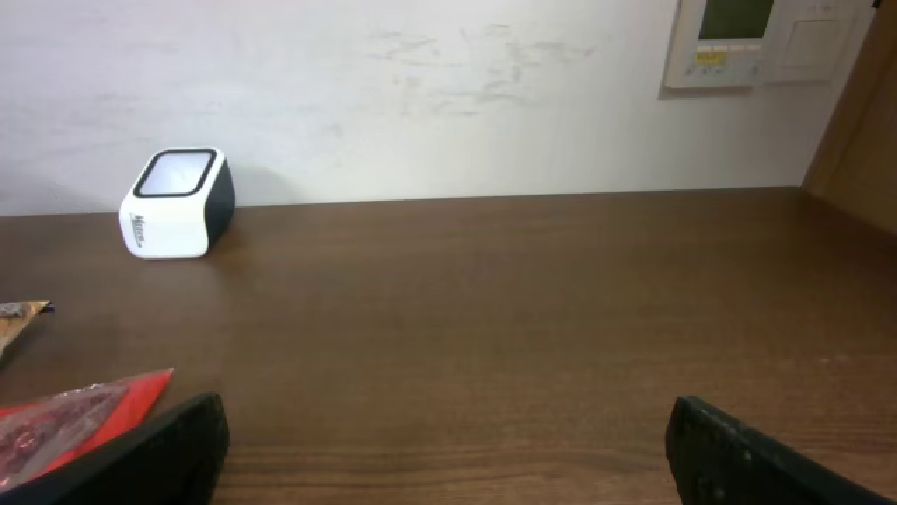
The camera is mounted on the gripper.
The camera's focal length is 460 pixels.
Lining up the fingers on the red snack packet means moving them 24.3 centimeters to the left and 14.5 centimeters down.
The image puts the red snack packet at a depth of 27.9 centimeters.
